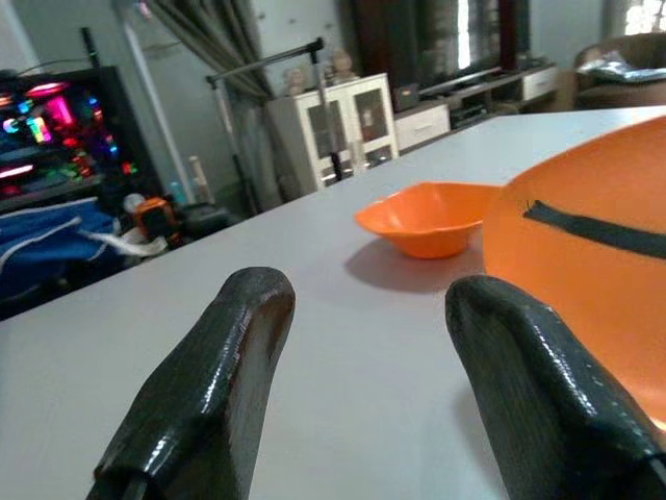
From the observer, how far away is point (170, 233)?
879mm

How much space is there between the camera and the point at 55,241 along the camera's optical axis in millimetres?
740

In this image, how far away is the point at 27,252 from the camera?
2.318 feet

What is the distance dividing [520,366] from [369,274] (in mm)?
433

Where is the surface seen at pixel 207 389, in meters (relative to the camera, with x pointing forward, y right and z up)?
(0.060, -0.018, -0.020)

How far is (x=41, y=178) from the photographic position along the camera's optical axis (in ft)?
3.467

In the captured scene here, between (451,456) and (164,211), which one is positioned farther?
(164,211)

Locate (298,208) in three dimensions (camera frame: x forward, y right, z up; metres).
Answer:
(0.856, -0.079, 0.085)

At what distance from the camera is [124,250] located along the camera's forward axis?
2.688ft

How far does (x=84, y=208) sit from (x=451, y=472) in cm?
84.4

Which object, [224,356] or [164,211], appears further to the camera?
[164,211]

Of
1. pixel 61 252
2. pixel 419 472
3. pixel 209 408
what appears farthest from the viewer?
pixel 61 252

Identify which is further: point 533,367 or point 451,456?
point 451,456

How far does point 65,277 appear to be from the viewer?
77.8cm

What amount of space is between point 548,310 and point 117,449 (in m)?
0.071

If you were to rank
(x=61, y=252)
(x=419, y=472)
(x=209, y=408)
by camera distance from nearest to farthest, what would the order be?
(x=209, y=408)
(x=419, y=472)
(x=61, y=252)

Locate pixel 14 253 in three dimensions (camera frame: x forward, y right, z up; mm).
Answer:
(692, -532, -4)

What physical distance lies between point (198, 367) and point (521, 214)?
0.924 feet

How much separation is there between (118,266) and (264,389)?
0.840 metres

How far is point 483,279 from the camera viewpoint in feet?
0.303

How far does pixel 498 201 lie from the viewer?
303mm

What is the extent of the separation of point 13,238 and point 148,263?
224 millimetres

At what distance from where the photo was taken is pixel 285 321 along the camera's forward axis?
0.333 feet
